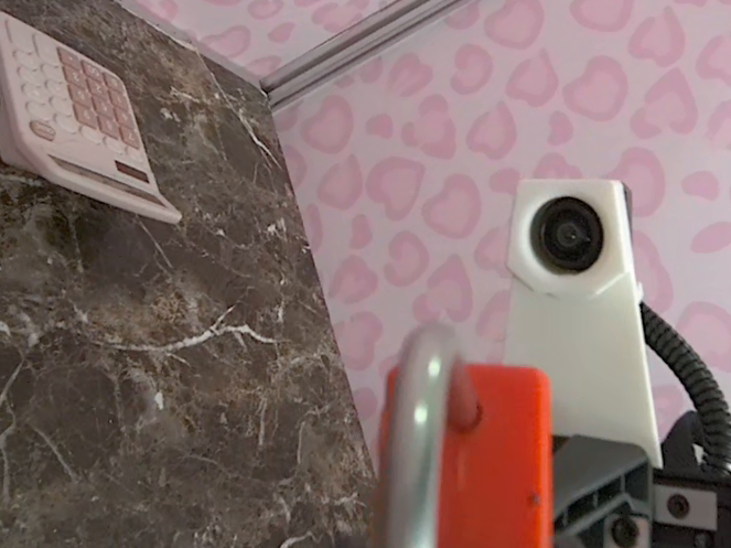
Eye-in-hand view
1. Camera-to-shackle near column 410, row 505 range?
Roughly 8.5 centimeters.
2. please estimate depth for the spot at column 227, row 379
About 62.2 centimeters from the camera.
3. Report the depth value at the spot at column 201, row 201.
Maybe 67.8 centimeters.
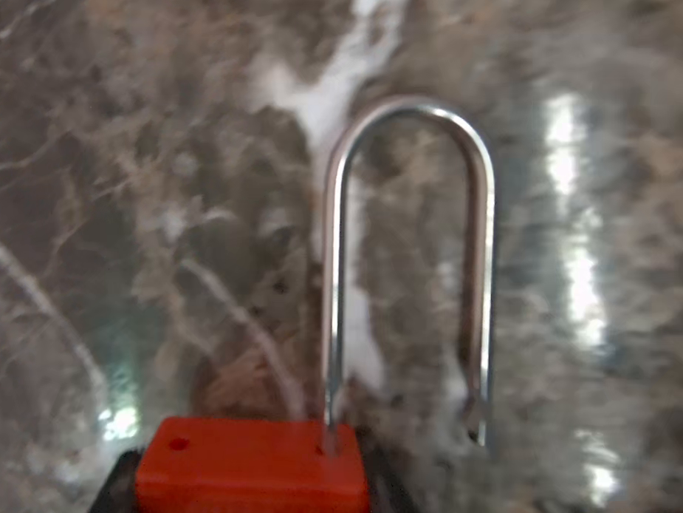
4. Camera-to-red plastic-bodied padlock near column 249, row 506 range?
Roughly 8.2 centimeters.
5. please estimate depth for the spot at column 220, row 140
About 9.5 centimeters from the camera.
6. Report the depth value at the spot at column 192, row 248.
Maybe 10.0 centimeters.
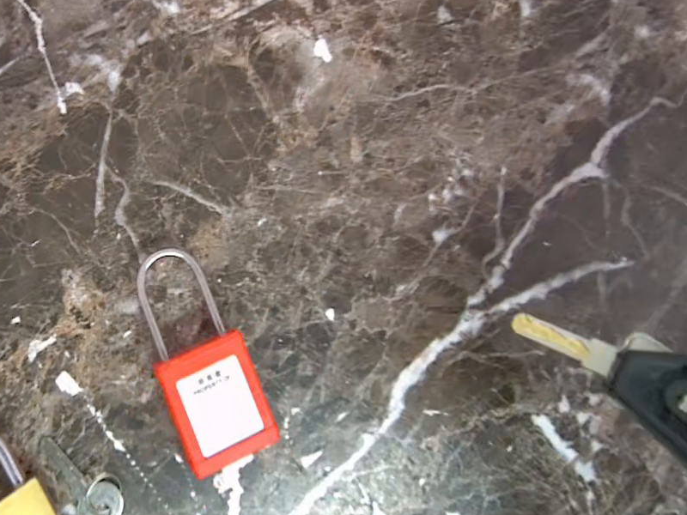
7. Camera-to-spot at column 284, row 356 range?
Roughly 26.9 centimeters.
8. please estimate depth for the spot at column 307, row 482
About 26.9 centimeters from the camera.
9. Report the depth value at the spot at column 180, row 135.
Maybe 25.7 centimeters.
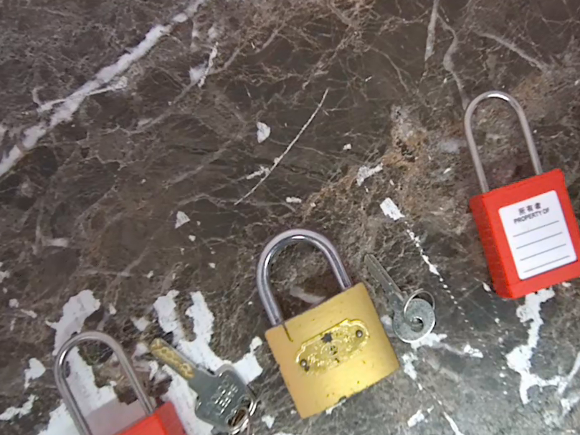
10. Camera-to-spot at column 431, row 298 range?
Roughly 21.5 centimeters.
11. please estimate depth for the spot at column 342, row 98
About 22.7 centimeters from the camera.
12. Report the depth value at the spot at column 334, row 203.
Maybe 22.4 centimeters.
